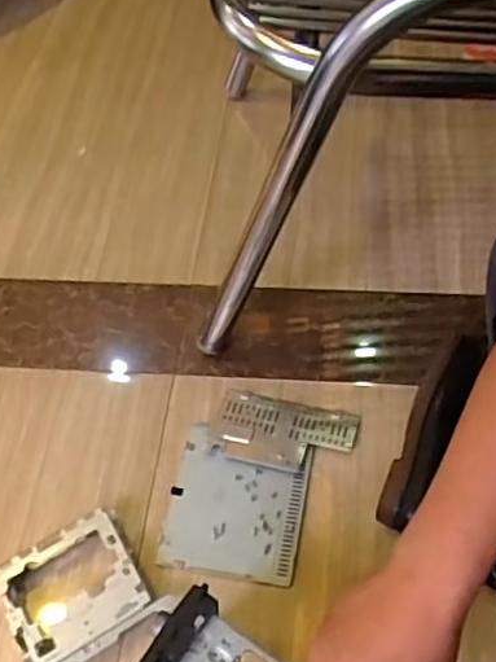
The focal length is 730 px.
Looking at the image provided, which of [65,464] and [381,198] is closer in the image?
[65,464]

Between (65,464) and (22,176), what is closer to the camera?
(65,464)

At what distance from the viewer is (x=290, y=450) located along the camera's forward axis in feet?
3.003

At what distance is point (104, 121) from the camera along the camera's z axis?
132.5 cm

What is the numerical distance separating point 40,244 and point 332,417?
532 millimetres

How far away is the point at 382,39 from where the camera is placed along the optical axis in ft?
2.069

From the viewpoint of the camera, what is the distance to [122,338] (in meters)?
1.025

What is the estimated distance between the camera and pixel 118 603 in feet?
2.611

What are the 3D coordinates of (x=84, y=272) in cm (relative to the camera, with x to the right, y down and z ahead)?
(-24.1, -8.7, 110.0)

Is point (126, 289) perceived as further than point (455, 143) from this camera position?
No

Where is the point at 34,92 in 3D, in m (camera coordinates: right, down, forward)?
(-0.382, -0.427, 1.332)

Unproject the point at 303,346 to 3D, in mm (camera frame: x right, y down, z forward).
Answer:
(77, 21, 1010)

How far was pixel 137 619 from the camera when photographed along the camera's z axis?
0.788 metres

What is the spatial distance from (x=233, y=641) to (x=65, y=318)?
579mm

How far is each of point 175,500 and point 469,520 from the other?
0.532 meters

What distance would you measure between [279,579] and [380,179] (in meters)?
0.698

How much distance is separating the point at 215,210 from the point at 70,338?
0.291m

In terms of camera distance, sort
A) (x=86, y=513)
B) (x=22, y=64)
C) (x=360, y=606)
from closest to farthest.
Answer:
1. (x=360, y=606)
2. (x=86, y=513)
3. (x=22, y=64)

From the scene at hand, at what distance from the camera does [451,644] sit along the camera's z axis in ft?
1.358

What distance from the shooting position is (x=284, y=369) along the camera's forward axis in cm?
99.5

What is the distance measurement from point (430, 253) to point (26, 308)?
611 millimetres

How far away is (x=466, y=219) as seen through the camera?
117.8 cm

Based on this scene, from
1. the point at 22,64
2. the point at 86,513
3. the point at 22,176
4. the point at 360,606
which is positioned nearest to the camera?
the point at 360,606
